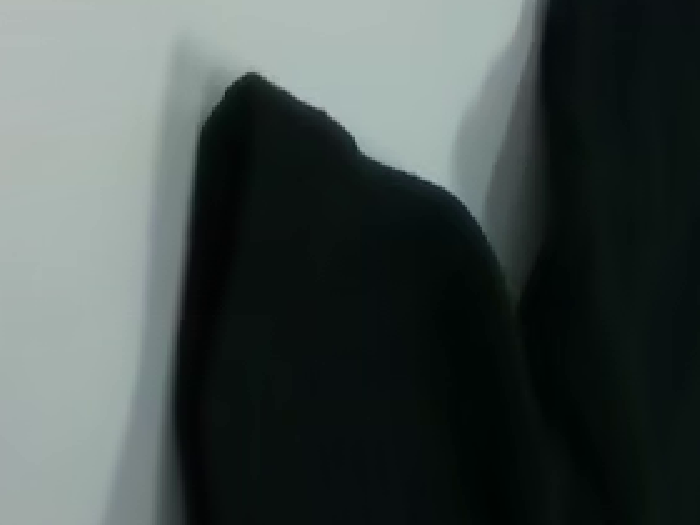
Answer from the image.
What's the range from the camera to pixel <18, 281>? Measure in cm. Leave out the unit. 17.5
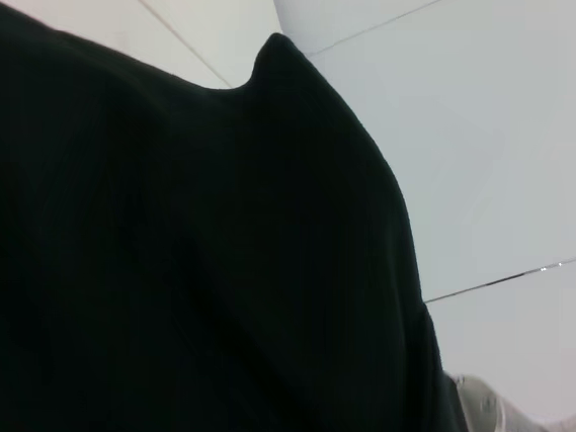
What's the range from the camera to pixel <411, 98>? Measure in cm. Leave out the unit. 78.7
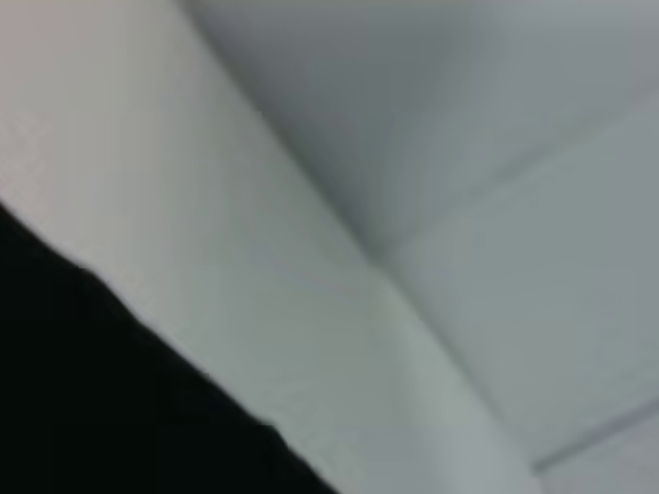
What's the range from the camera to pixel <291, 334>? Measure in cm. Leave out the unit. 67.2
